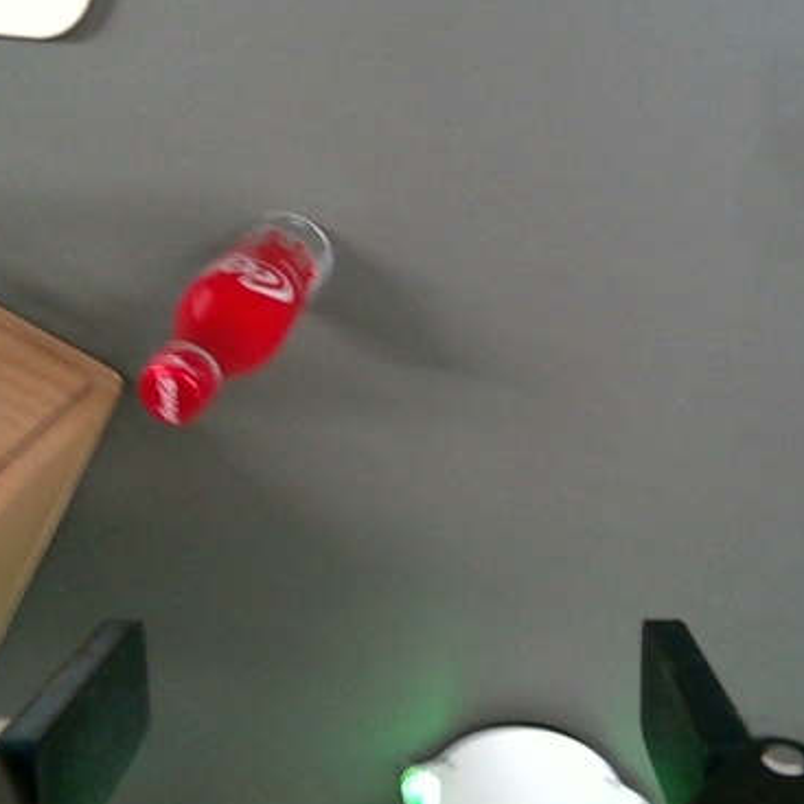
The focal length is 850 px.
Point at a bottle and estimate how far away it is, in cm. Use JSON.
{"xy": [235, 314], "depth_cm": 38.5}
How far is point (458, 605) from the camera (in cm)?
59.9
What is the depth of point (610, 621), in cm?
59.5
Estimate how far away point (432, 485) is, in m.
0.560
